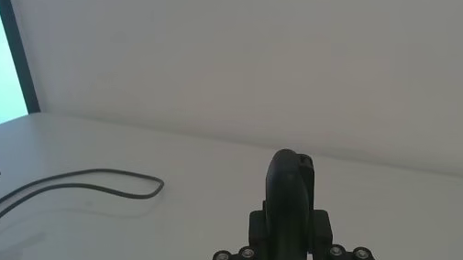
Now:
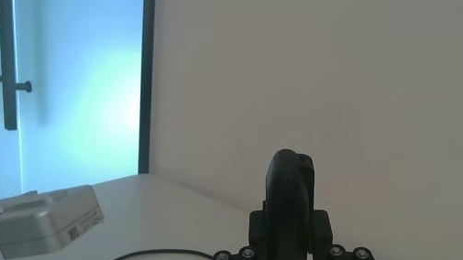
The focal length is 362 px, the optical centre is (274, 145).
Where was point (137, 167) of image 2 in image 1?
[26, 106]
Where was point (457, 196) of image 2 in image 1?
[334, 69]
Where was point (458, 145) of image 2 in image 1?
[329, 20]
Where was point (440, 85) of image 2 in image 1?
out of view
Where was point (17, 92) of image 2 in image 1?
out of view
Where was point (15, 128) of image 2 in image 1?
out of view
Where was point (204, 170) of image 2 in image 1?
[100, 95]
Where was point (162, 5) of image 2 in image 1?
out of view
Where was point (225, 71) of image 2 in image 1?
out of view
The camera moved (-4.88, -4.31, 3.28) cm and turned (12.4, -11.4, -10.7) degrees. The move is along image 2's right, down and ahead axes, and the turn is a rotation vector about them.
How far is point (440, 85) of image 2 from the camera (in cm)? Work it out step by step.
In image 1: out of view, so can't triangulate
Estimated depth: about 52.2 cm
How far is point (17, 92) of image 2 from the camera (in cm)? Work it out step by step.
In image 1: out of view, so can't triangulate
Estimated depth: about 138.5 cm
